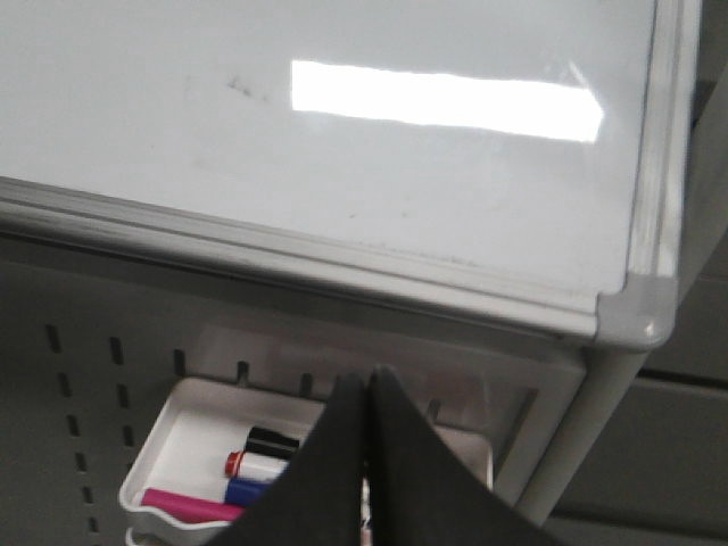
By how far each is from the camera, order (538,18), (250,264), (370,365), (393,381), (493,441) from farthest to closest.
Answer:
(493,441)
(370,365)
(538,18)
(250,264)
(393,381)

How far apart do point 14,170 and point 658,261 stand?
0.912ft

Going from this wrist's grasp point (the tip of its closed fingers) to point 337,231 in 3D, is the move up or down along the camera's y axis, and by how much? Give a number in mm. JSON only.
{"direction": "up", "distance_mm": 45}

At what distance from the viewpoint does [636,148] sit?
25.2 centimetres

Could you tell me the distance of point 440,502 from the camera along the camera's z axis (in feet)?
0.228

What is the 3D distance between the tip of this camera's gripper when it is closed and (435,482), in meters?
0.044

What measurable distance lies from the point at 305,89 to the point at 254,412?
0.683 ft

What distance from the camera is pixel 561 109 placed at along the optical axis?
9.98 inches

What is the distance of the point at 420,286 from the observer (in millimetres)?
235

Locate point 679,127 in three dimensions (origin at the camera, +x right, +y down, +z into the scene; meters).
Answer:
(0.141, -0.060, 0.255)

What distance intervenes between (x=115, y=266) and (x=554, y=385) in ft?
0.814

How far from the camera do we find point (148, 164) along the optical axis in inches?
9.48

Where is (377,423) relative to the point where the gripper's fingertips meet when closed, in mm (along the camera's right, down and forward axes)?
(1, -5, -25)

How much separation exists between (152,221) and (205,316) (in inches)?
3.86

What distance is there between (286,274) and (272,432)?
0.157m

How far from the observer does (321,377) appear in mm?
347

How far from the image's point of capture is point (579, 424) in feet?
1.050

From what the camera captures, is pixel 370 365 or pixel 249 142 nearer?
pixel 249 142

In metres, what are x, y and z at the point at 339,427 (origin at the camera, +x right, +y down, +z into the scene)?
(-0.005, 0.026, 0.089)

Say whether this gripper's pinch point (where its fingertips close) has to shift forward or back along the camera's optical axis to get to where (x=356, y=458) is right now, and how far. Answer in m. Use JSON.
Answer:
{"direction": "back", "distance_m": 0.036}

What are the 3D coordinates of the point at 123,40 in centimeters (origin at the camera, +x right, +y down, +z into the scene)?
(-10.9, -9.8, 25.1)

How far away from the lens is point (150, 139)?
243 mm

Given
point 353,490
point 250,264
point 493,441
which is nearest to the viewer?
point 353,490

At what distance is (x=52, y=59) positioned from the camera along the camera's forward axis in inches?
9.75

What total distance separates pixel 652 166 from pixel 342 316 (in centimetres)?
16.7

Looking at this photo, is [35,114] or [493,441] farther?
[493,441]

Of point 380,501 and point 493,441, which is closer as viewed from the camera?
point 380,501
